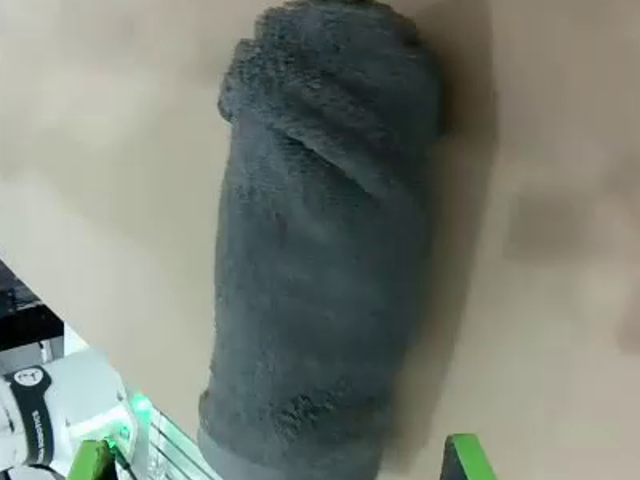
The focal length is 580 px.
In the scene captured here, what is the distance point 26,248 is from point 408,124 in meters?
0.48

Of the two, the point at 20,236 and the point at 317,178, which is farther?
the point at 20,236

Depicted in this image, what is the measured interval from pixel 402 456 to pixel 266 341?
4.00 inches

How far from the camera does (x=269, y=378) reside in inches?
7.91

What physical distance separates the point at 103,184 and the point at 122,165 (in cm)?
3.2

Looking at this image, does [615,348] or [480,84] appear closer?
[615,348]

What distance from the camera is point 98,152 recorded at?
1.339 ft

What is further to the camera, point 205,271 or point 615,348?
point 205,271

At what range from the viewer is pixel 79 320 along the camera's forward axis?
465 millimetres

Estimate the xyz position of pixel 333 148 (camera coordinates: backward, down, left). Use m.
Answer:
(-0.179, -0.029, -0.004)

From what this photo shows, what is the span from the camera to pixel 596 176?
186 millimetres

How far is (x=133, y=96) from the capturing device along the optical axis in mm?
370

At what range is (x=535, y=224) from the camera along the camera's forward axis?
203 millimetres

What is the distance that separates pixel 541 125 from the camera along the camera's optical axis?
19.7 cm

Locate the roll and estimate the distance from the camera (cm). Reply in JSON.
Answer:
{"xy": [320, 255], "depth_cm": 18.9}

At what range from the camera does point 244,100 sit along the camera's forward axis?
0.620 ft

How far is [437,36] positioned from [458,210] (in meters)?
0.07

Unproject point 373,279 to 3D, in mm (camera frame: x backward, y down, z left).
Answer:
(-193, 13, -18)
